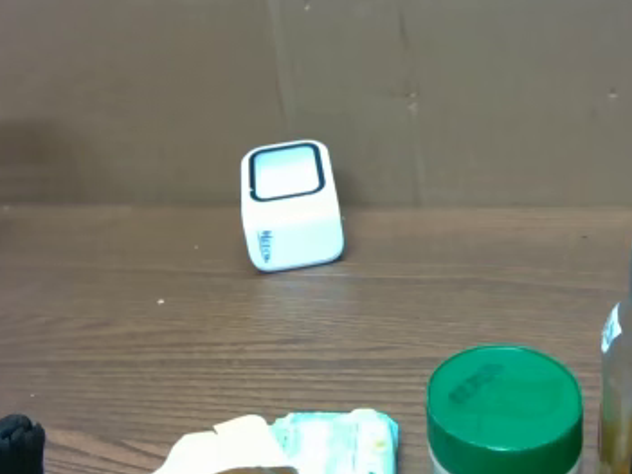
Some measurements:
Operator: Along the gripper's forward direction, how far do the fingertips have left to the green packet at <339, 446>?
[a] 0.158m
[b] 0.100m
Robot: a
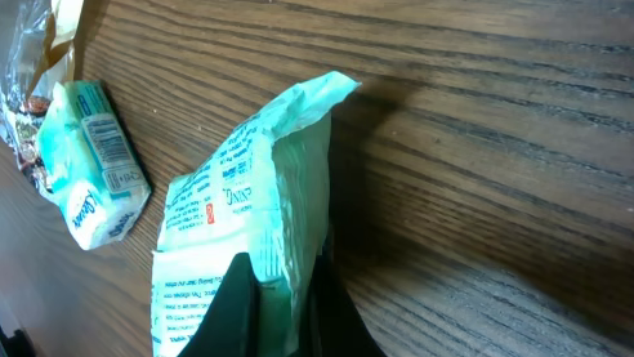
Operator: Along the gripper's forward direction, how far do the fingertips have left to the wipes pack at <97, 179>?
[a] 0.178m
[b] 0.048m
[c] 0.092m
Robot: c
